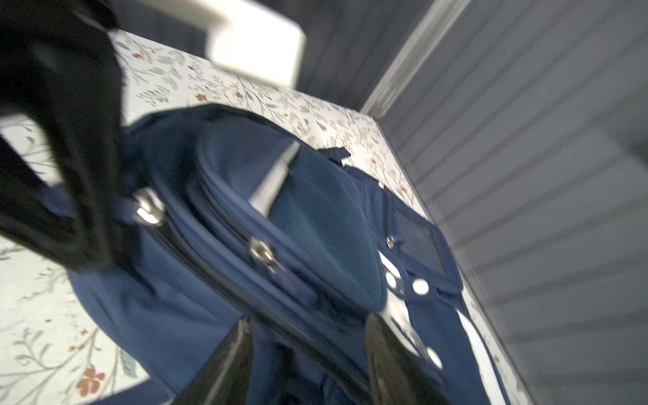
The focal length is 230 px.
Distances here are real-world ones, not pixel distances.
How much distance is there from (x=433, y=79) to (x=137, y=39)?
2.076ft

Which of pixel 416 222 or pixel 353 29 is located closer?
pixel 416 222

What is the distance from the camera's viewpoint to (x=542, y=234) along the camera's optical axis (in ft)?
1.235

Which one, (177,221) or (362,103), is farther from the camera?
(362,103)

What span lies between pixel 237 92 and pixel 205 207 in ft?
1.263

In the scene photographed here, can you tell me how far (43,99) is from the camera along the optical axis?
2.60 inches

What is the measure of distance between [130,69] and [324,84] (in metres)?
0.426

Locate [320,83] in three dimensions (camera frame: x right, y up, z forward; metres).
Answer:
(0.021, 0.287, 0.620)

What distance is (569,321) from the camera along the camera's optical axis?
13.54 inches

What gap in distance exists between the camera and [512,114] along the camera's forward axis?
42.6 cm

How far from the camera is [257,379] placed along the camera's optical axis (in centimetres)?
13.1

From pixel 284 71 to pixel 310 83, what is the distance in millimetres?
576

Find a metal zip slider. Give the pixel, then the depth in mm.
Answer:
(149, 210), 108 mm

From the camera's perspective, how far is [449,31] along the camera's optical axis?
0.542 meters

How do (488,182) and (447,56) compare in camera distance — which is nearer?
(488,182)

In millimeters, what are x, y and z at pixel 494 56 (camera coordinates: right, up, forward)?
(366, 263, 457)

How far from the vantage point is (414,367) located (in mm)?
68

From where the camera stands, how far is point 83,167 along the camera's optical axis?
0.079 m
